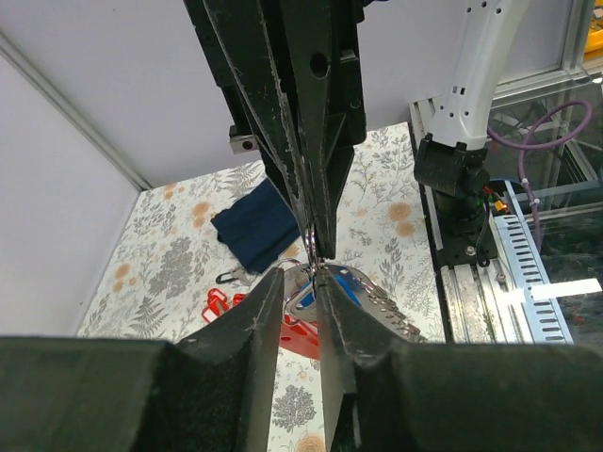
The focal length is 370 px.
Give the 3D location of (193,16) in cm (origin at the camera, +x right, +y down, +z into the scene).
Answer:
(-4.8, -9.3, 15.7)

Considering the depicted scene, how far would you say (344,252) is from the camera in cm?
62.1

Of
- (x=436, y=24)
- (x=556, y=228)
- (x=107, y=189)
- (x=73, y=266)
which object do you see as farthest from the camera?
(x=107, y=189)

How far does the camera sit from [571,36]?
0.642 meters

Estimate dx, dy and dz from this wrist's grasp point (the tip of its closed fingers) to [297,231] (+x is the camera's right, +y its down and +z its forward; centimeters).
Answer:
(-0.8, -1.8, 52.5)

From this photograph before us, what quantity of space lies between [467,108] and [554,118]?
31.0 cm

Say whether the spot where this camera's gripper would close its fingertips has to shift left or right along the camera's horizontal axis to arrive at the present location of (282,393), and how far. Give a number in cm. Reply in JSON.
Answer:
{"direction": "left", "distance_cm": 2.6}

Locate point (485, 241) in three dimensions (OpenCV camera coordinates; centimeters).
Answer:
(26.4, 1.6, 52.8)

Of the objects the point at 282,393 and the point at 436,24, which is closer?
the point at 282,393

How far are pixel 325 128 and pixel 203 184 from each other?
31.07 inches

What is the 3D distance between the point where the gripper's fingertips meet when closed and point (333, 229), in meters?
0.029

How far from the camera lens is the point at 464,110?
443 mm

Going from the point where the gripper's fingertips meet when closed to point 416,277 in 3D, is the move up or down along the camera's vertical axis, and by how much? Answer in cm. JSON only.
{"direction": "down", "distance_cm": 5.1}

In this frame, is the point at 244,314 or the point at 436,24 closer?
the point at 244,314

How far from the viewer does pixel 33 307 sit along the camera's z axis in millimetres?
698

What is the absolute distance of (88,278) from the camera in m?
0.821

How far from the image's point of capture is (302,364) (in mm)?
527

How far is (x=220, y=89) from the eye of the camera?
790mm

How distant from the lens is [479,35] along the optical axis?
40.6 cm

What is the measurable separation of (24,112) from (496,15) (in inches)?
34.20

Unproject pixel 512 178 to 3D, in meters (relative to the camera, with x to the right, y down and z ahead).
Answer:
(0.337, -0.085, 0.587)

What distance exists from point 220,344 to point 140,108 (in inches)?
35.31

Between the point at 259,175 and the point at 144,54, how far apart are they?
0.338 metres

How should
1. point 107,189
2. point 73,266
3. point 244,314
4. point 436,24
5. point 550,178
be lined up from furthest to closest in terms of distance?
point 107,189, point 73,266, point 436,24, point 550,178, point 244,314

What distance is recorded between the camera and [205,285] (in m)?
0.691

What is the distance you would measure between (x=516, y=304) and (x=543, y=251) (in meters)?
0.090

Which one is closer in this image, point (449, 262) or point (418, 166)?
point (418, 166)
